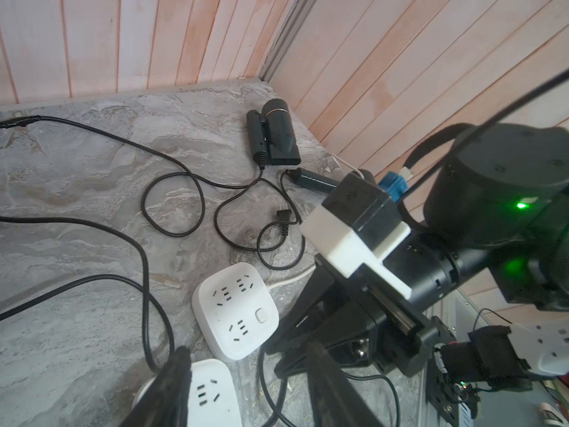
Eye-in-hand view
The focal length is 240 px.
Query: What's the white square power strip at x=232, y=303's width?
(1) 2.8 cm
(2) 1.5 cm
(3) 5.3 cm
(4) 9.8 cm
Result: 4
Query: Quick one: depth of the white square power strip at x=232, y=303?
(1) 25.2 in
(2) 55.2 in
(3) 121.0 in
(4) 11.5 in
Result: 4
